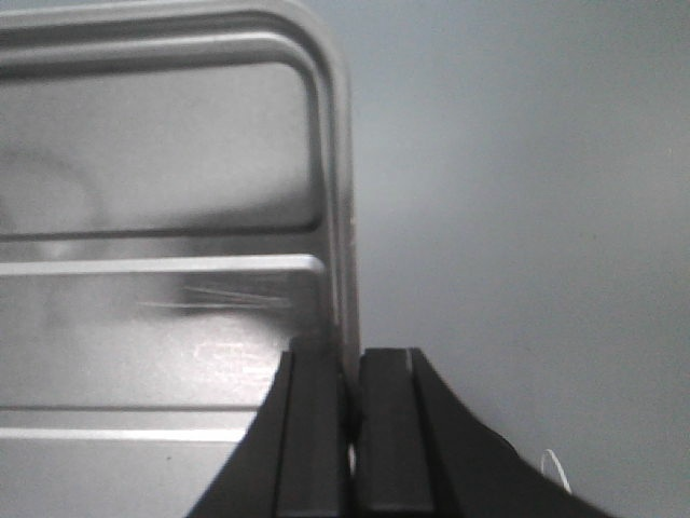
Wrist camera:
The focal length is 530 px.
Question: Estimate depth: the surface at (414, 417).
Options: 8 in | 4 in | 16 in
Answer: 4 in

Question: Camera distance of the surface at (291, 29)?
Options: 2 in | 4 in | 8 in | 14 in
Answer: 4 in

Question: Straight-line distance, the surface at (414, 417) to the surface at (182, 370)? No need to be exact.
Answer: 3 in

